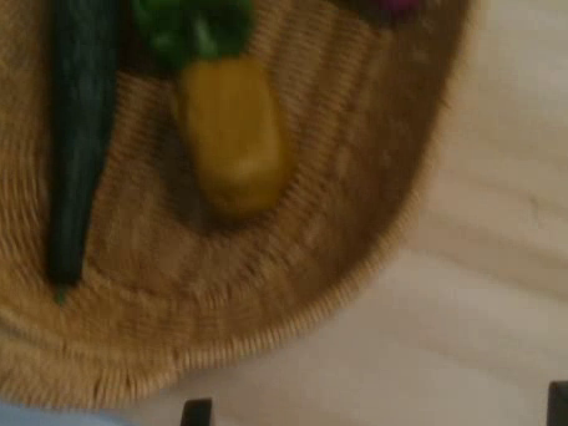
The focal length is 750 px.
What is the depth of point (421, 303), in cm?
42.3
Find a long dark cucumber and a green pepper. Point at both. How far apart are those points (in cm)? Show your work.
Long dark cucumber: at (85, 15), depth ≈ 39.3 cm
Green pepper: at (184, 26), depth ≈ 41.4 cm
Difference across the image ≈ 5.0 cm
Depth difference = 41.4 − 39.3 = 2.1 cm
Distance = √(difference across the image² + depth difference²) = √(5.0² + 2.1²) = 5.4 cm
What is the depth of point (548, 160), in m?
0.444
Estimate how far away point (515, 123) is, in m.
0.451
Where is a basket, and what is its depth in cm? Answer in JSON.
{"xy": [179, 294], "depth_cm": 41.5}
